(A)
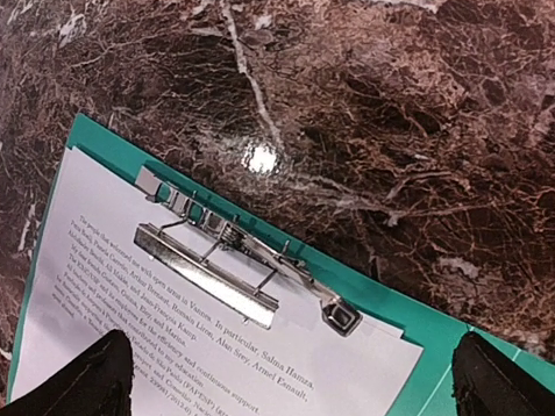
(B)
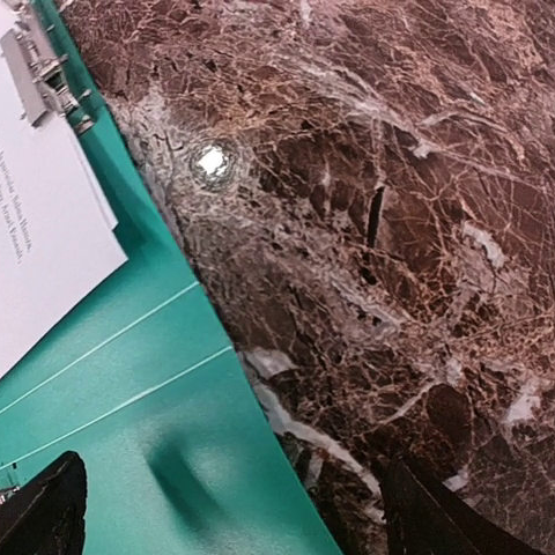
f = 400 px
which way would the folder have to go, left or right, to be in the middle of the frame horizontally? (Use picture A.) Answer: left
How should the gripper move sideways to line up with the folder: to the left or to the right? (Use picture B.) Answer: left
